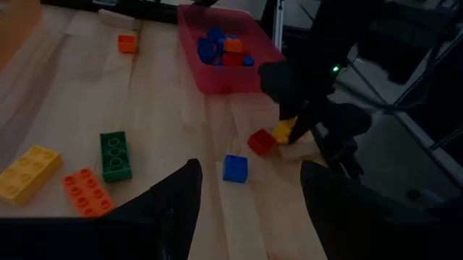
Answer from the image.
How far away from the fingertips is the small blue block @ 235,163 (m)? 0.221
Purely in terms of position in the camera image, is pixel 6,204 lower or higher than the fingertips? lower
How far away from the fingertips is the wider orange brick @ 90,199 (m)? 0.225
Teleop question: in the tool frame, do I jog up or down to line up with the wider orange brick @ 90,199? down
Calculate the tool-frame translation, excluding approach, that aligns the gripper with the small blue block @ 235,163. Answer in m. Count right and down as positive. -0.008, 0.098
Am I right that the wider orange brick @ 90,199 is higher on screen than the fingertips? no
